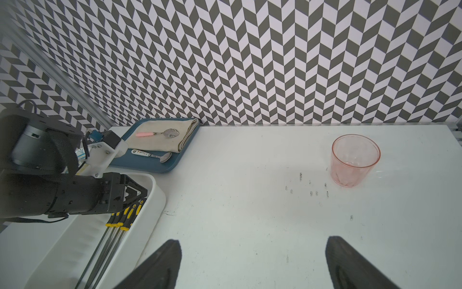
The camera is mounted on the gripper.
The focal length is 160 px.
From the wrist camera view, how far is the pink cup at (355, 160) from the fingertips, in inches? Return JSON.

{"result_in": 12.7}

